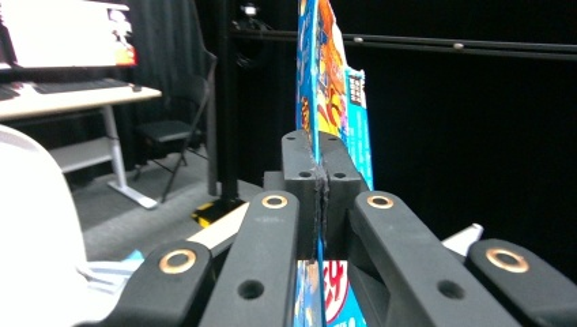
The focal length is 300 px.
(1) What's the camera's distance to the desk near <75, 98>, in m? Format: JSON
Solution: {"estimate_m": 1.442}
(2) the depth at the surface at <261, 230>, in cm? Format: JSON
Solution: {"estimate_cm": 6.6}
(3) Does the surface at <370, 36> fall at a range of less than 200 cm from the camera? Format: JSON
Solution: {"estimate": true}
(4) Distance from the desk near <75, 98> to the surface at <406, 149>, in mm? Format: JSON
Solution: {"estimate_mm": 1556}
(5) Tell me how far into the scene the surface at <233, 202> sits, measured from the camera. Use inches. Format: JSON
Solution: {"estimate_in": 66.9}
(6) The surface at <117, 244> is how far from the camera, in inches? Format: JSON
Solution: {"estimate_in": 60.0}
